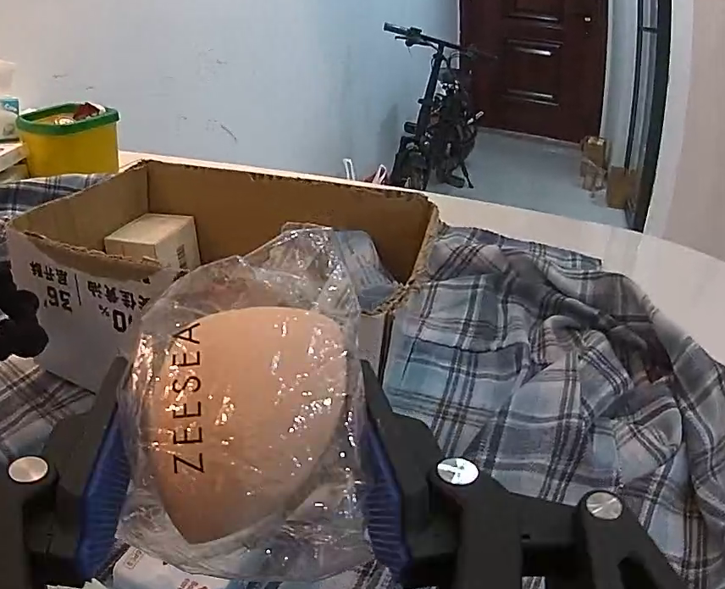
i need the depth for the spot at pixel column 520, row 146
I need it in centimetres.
367.5 centimetres
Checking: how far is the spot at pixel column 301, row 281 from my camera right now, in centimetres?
11.4 centimetres
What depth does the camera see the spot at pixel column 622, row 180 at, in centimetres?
269.9 centimetres
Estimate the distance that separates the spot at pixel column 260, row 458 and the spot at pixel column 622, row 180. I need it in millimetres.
3099 millimetres
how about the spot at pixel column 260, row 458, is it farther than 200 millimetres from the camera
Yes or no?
no
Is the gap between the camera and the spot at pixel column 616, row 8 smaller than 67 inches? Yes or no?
no
